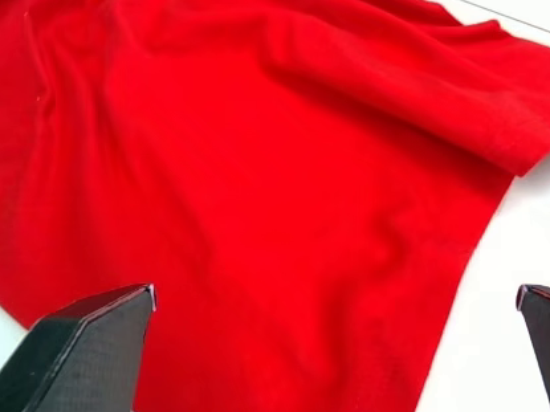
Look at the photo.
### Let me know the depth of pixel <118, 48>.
Approximately 291 mm

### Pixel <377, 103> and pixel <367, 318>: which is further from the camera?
Pixel <377, 103>

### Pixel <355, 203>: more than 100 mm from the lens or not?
Yes

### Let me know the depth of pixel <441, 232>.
Approximately 210 mm

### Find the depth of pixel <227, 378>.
Approximately 187 mm

